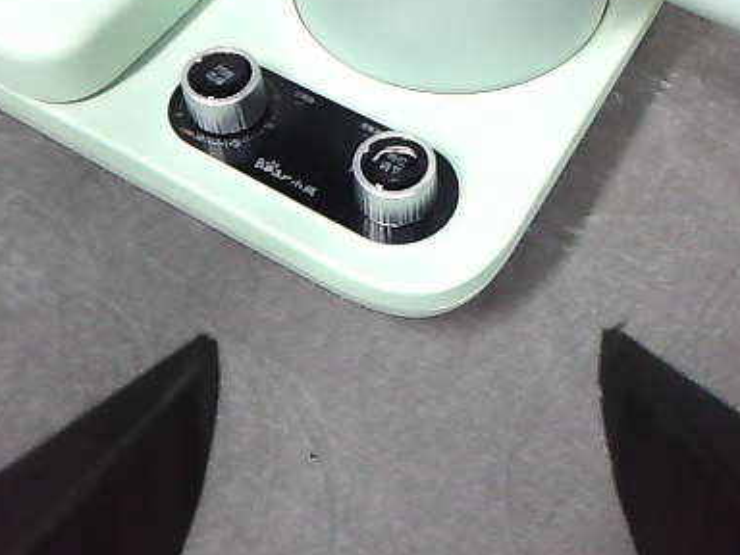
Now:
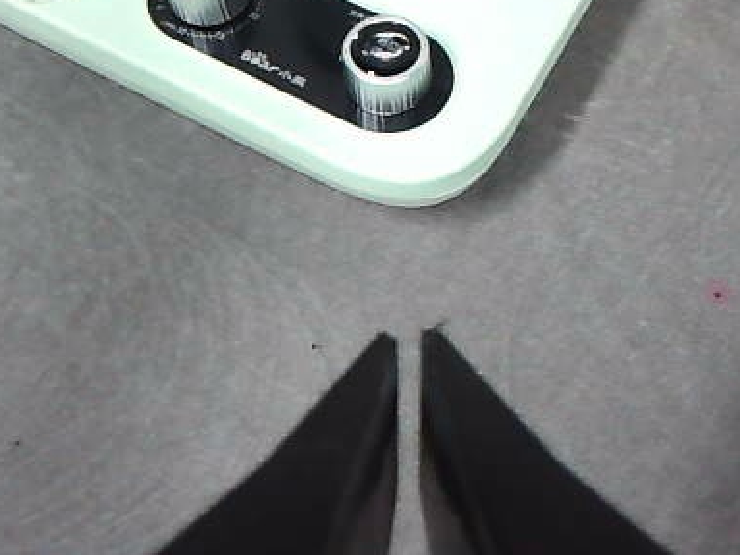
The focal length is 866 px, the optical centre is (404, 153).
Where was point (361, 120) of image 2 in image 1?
[368, 231]
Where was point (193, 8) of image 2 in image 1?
[211, 117]
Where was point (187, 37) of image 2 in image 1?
[204, 144]
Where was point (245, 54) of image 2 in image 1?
[259, 162]
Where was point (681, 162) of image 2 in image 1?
[679, 280]
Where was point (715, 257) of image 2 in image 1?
[713, 377]
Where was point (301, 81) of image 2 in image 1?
[312, 191]
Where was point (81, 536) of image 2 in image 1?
out of view
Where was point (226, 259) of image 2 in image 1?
[229, 362]
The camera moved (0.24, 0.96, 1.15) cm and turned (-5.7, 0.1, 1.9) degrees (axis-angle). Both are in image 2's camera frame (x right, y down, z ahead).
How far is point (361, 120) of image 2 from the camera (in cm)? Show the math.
Match in image 1: (368, 231)
Lens distortion: small
With the camera's turn undone = (368, 231) rotated by (5.7, -0.1, -1.9) degrees = (368, 146)
Shift in y = 146 - 120 = 26 px
Pixels from centre = 146 - 153 = -7 px
Depth = (focal length × move down - pixels from centre × move ahead) / shift = (866 × 0.96 - (-7) × 1.15) / 26 = (831.36 - (-8.05)) / 26 = 839.41 / 26 = 32.3 cm
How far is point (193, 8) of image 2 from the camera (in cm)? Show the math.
Match in image 1: (211, 117)
Lens distortion: small
With the camera's turn undone = (211, 117) rotated by (5.7, -0.1, -1.9) degrees = (205, 37)
Shift in y = 37 - 8 = 29 px
Pixels from centre = 37 - 153 = -116 px
Depth = (focal length × move down - pixels from centre × move ahead) / shift = (866 × 0.96 - (-116) × 1.15) / 29 = (831.36 - (-133.4)) / 29 = 964.76 / 29 = 33.3 cm
